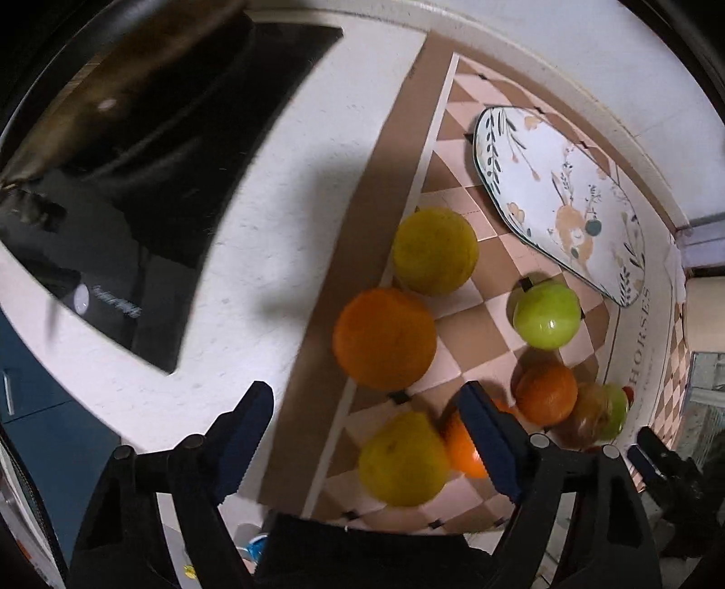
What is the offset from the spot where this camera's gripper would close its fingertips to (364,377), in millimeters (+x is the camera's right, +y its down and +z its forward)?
(1, 5, 24)

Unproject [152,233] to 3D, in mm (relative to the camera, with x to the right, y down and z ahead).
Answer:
(-172, -60, 171)

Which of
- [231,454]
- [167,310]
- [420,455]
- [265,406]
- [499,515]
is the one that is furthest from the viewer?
[499,515]

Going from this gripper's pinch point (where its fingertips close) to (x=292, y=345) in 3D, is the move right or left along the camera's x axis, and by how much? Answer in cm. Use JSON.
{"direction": "left", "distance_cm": 4.9}

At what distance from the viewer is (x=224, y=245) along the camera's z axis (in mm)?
183

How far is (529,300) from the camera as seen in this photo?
0.180 m

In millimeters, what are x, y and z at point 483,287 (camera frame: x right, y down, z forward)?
(94, -16, 204)

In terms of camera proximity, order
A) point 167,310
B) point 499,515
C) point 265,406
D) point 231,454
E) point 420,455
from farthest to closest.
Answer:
1. point 499,515
2. point 167,310
3. point 420,455
4. point 265,406
5. point 231,454

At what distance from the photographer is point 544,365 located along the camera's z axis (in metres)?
0.187

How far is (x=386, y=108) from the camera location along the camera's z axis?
0.660 ft

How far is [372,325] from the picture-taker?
0.495 feet

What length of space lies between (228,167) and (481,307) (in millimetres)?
229

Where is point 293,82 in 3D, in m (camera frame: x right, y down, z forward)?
(-0.066, -0.211, 0.190)

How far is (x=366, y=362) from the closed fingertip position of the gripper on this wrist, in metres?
0.021

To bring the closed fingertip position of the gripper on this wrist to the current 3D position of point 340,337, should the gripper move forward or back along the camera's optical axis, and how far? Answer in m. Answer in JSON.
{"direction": "forward", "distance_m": 0.029}

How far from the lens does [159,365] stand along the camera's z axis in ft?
0.557

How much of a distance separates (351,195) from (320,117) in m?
0.083

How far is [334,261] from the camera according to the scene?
0.191 m

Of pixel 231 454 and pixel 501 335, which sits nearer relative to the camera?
pixel 231 454

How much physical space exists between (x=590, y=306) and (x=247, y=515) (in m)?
0.386

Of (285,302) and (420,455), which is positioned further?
(285,302)

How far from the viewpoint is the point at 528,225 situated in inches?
7.93

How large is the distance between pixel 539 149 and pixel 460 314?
20.0 centimetres

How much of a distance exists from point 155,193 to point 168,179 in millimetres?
17

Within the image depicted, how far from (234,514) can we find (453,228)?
11.13 inches

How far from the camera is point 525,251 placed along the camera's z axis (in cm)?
21.0

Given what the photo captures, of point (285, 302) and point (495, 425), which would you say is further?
point (285, 302)
